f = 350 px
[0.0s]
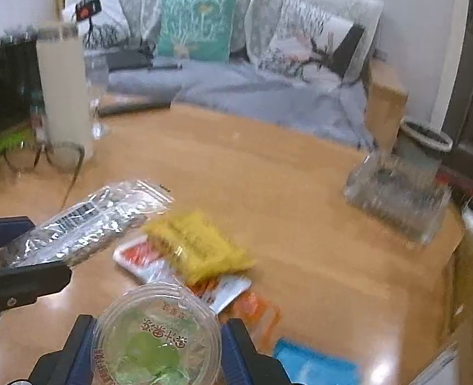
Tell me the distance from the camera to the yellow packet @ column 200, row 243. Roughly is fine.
Estimated at 336 mm.
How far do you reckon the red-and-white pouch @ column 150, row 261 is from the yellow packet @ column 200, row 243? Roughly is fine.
I'd say 53 mm.
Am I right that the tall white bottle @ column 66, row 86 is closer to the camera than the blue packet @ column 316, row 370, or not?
No
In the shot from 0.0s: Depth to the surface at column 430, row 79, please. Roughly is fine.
Roughly 1529 mm.
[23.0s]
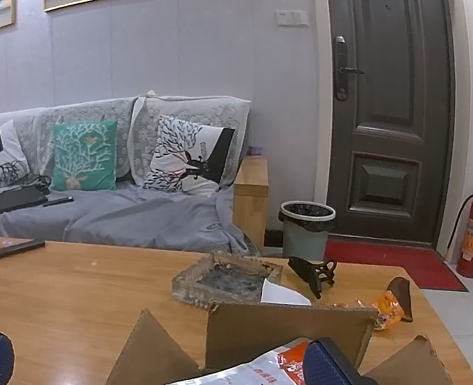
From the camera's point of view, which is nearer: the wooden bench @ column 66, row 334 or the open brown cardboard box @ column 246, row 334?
the open brown cardboard box
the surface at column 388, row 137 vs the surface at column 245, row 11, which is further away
The farther one is the surface at column 388, row 137.
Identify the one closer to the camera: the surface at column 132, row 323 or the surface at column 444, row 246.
Going with the surface at column 132, row 323.
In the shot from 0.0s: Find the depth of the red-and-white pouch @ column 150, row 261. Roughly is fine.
It's about 327 mm away.
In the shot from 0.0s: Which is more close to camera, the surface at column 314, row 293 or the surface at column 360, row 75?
The surface at column 314, row 293 is nearer.
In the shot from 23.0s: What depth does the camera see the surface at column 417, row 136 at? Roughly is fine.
About 2049 mm from the camera.
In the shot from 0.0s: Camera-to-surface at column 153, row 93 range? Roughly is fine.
The surface at column 153, row 93 sits about 1239 mm away.
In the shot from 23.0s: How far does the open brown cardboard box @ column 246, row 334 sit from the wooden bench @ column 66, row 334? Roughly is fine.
I get 342 mm.
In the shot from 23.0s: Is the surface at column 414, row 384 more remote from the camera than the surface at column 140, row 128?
No
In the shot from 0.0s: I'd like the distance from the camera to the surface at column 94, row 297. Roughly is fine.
The depth is 287 mm.
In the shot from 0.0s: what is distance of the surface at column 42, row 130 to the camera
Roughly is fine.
Around 489 mm.
